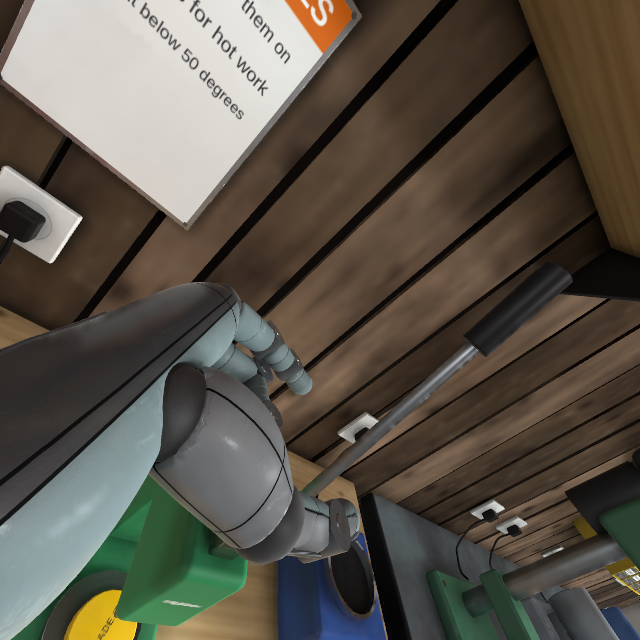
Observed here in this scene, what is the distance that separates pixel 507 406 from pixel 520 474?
33.9 centimetres

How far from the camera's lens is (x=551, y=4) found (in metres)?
0.30

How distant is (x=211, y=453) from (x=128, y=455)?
0.87 inches

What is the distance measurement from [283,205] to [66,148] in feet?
0.85

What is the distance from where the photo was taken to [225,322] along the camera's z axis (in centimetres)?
11.7

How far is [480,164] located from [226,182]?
1.117ft

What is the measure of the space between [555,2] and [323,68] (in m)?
0.23

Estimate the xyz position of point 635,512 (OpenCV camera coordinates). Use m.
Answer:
(0.628, 0.383, 0.610)

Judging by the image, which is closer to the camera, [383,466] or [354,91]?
[354,91]

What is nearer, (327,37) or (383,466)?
(327,37)

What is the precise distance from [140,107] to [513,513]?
1.41 m

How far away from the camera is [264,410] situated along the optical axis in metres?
0.10

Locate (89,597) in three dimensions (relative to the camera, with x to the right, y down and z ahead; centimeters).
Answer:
(-21.9, 26.3, 29.1)

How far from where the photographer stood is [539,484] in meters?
0.94

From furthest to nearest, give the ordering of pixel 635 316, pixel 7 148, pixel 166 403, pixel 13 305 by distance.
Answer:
pixel 635 316 > pixel 13 305 > pixel 7 148 > pixel 166 403

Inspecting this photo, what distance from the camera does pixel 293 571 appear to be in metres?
0.46

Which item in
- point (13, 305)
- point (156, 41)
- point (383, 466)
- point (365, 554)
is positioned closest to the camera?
point (156, 41)

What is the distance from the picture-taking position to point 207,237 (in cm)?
42.7

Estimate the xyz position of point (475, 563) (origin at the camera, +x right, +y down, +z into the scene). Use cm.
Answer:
(51.1, 80.1, 100.9)

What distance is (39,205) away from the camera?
1.209 feet

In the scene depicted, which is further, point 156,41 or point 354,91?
point 354,91

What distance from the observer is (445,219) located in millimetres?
454

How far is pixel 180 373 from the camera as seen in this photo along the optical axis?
0.276 feet
